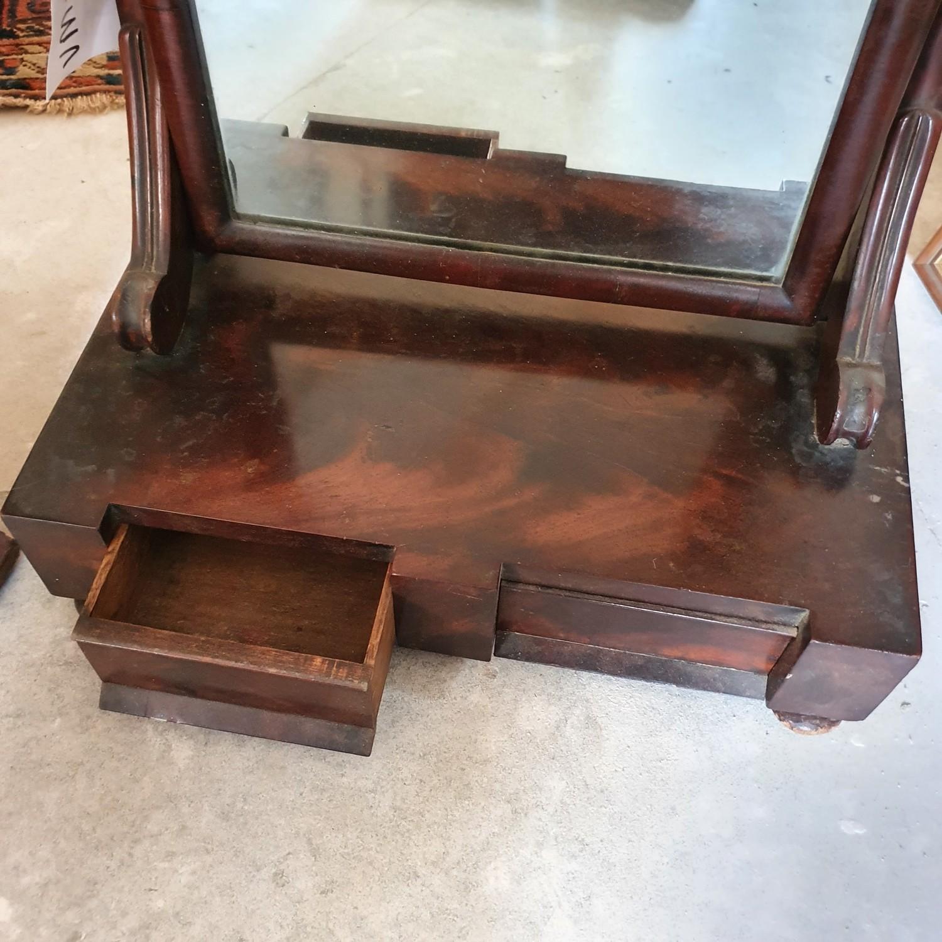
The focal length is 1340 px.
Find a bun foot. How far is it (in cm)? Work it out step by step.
Position in the image: (806, 723)
Endpoints: (772, 711), (838, 725)
Apparent span = √((838 - 772)² + (725 - 711)²) = 67 px
True span ≈ 4.0 cm
Distance from the camera = focal length × true span / apparent span = 1340 × 4.0 / 67 = 80.0 cm
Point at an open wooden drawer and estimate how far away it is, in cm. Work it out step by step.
Position in the image: (243, 632)
Endpoints: (82, 610), (390, 652)
Apparent span = √((390 - 82)² + (652 - 610)²) = 311 px
True span ≈ 17.8 cm
Distance from the camera = focal length × true span / apparent span = 1340 × 17.8 / 311 = 76.7 cm
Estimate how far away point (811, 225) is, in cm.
77.1
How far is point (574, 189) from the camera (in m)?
0.86
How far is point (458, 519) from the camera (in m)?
0.76
